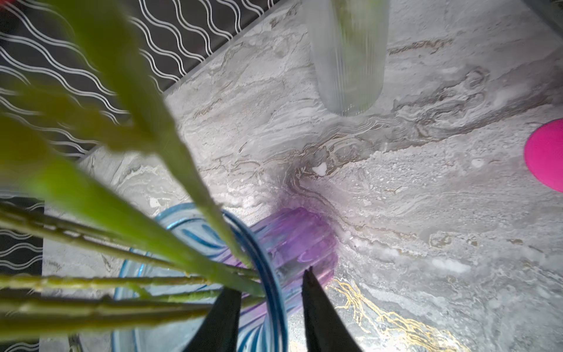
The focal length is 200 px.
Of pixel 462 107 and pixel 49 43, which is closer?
pixel 462 107

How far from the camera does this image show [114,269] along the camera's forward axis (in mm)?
436

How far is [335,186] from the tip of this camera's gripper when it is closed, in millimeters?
213

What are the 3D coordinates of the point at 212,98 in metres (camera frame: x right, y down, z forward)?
(-0.122, -0.140, 0.409)

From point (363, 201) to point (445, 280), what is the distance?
114 mm

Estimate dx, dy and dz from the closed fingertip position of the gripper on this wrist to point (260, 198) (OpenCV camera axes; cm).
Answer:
(-1.6, -0.8, 23.2)

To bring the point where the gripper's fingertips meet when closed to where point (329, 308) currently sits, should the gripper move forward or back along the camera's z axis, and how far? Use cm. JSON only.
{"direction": "back", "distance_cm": 2.5}

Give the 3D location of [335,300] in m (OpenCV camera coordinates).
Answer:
(0.085, 0.160, 0.260)

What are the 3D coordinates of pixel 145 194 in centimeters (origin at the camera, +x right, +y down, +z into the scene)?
(-27.9, 4.9, 43.8)

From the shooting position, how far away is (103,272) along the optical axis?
0.450 meters

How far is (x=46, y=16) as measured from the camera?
0.323 meters

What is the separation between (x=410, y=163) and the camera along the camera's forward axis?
25.2cm

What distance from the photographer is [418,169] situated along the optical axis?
24.8 cm

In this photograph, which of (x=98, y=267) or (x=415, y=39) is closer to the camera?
(x=415, y=39)

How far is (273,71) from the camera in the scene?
0.360 meters

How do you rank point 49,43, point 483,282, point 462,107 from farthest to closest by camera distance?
1. point 49,43
2. point 462,107
3. point 483,282

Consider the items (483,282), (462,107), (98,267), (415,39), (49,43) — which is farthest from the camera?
(98,267)

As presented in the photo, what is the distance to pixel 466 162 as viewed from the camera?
0.230 meters

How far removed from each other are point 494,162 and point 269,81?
323mm

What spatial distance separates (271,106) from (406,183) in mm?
232

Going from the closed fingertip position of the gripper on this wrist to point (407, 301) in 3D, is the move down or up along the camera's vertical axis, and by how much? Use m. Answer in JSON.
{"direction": "down", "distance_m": 0.092}

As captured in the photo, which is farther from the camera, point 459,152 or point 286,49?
point 286,49

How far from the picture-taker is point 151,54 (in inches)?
16.67

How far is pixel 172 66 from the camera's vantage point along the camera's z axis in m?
0.459

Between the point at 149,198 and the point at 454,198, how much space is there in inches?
20.57

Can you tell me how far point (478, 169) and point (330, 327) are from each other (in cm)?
27.7

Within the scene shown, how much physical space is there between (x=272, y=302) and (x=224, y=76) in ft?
1.350
